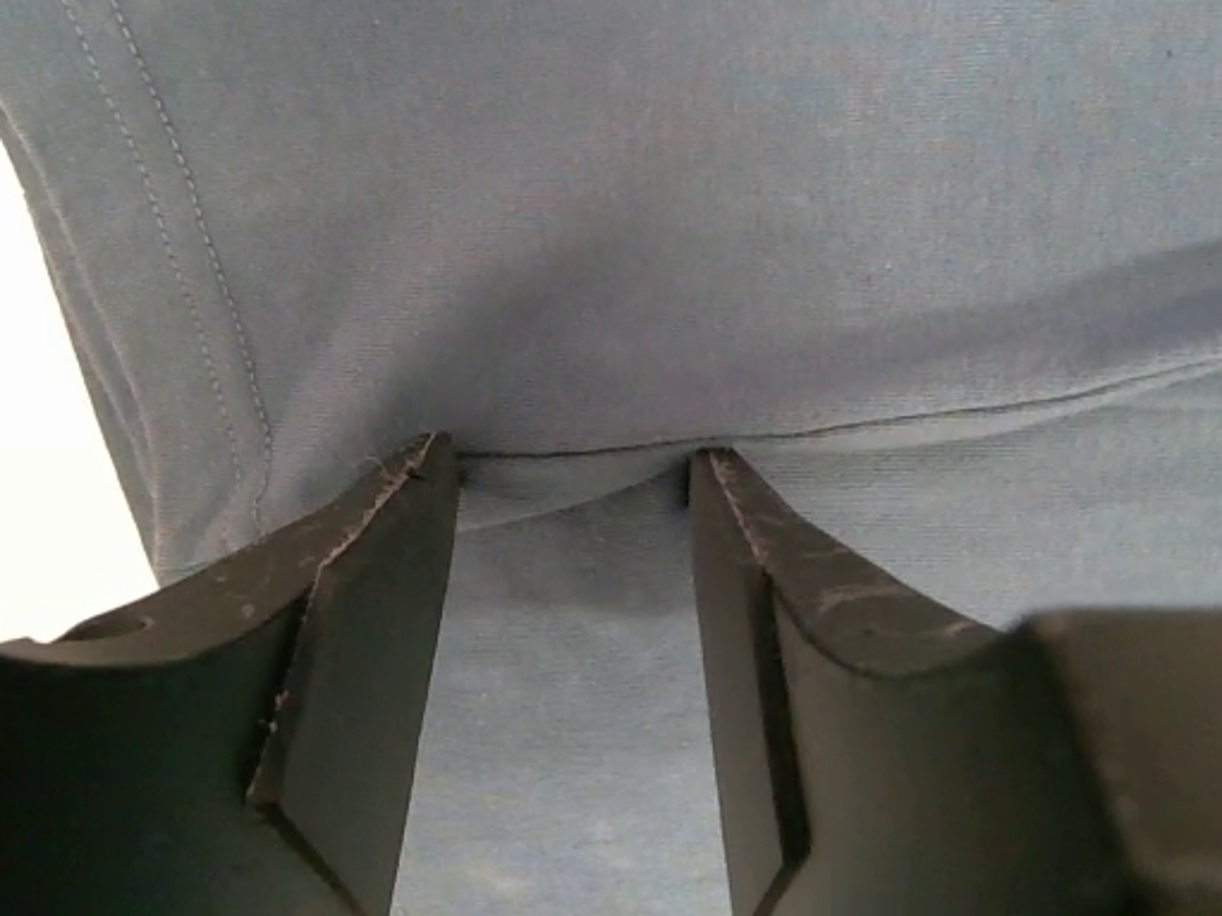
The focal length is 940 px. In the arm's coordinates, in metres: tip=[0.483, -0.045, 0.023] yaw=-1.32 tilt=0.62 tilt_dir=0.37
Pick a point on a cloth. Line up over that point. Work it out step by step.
Cloth: at (893, 132)
Going straight down, the gripper lands at: (567, 461)
Offset right in the image ≈ 0.046 m
Offset up in the image ≈ 0.051 m
Image right, in the arm's axes = (cos(yaw), sin(yaw)) = (cos(-1.32), sin(-1.32)) = (0.248, -0.969)
Image up, in the arm's axes = (-sin(yaw), cos(yaw)) = (0.969, 0.248)
Move = offset right × image right + offset up × image up = 0.046 × (0.248, -0.969) + 0.051 × (0.969, 0.248) = (0.061, -0.032) m
Target = tip + move = (0.483, -0.045) + (0.061, -0.032) = (0.544, -0.077) m
Length of the move = √(0.061² + (-0.032)²) = 0.069 m
Lined up before moving (within 0.02 m)? 0.069 ≥ 0.02, so no
